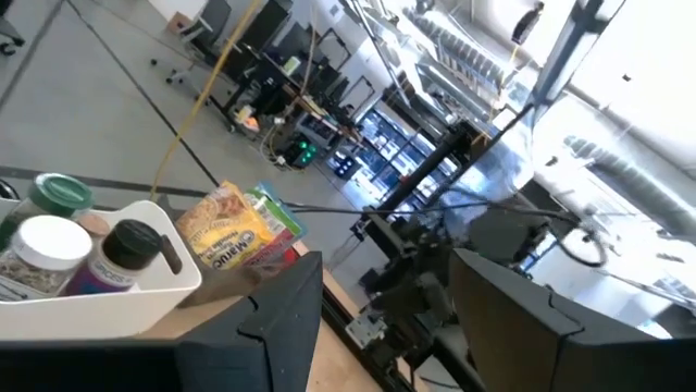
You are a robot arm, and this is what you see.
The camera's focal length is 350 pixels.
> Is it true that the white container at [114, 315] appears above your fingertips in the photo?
no
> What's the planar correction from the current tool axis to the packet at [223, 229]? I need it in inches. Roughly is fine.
left: 8 inches, down: 6 inches
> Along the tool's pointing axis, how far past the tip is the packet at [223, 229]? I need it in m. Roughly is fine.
approximately 0.36 meters
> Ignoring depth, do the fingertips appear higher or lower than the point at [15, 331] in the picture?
higher
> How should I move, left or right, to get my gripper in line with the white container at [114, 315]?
left
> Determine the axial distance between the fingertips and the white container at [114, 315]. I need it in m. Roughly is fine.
approximately 0.17 meters
